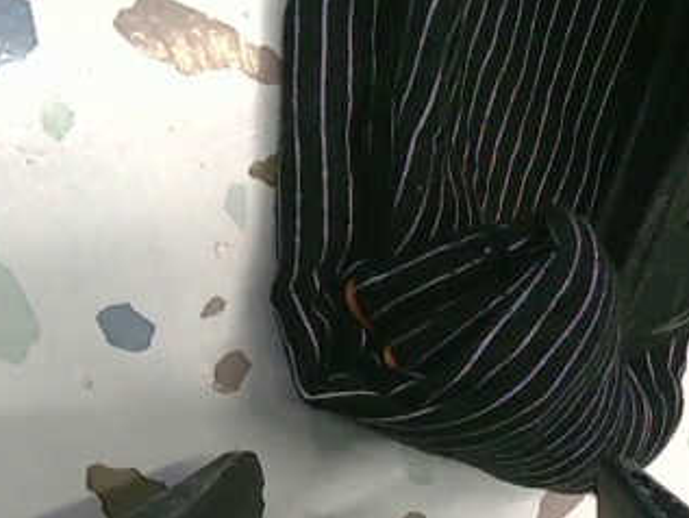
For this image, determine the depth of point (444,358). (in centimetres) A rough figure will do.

~15 centimetres

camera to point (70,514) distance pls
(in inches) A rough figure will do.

~6 inches

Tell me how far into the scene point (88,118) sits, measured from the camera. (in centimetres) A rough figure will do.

~15 centimetres

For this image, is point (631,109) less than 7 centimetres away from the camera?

no

